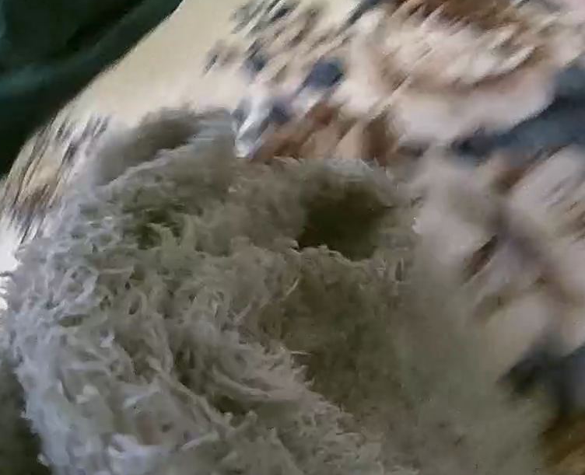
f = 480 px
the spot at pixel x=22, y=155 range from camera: 66.5 cm
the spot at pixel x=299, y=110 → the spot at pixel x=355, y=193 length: 28.4 cm
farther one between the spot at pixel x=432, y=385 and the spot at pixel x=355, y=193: the spot at pixel x=432, y=385
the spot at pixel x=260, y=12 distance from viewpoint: 52.0 cm
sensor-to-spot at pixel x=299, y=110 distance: 42.0 cm
